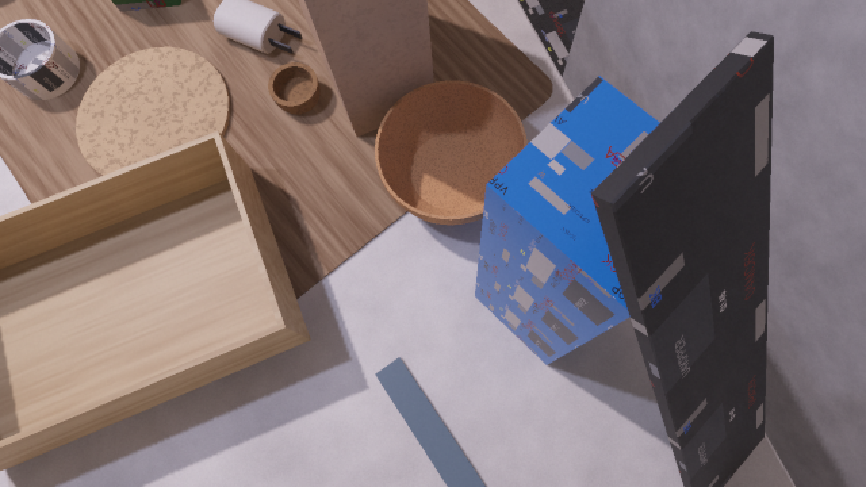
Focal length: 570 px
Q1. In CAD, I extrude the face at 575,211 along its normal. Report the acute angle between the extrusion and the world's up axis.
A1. 0 deg

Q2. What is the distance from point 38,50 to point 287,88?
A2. 18.2 cm

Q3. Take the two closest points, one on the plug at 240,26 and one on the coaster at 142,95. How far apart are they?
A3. 2.0 cm

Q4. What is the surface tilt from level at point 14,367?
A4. 0 deg

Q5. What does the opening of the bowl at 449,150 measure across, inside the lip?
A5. 8.5 cm

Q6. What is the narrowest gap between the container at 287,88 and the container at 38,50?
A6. 14.3 cm

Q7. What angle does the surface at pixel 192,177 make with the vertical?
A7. 0 deg

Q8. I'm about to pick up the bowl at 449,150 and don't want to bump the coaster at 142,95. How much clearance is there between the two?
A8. 11.3 cm

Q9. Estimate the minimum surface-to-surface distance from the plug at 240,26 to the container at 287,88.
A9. 1.2 cm

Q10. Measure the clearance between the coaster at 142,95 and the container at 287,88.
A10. 3.1 cm

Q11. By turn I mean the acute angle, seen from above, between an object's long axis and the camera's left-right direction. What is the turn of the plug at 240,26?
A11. 26 deg

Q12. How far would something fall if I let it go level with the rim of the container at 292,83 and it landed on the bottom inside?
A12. 1.1 cm

